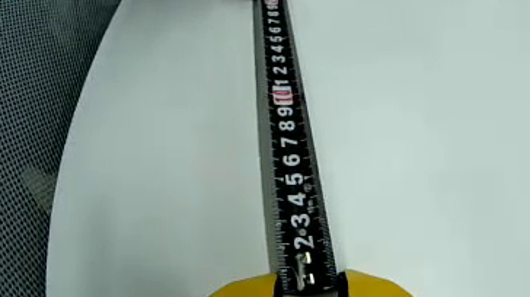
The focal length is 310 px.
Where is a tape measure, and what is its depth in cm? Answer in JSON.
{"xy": [305, 264], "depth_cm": 11.8}
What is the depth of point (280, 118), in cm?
16.2
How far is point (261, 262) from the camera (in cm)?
12.6
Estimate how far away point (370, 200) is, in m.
0.141
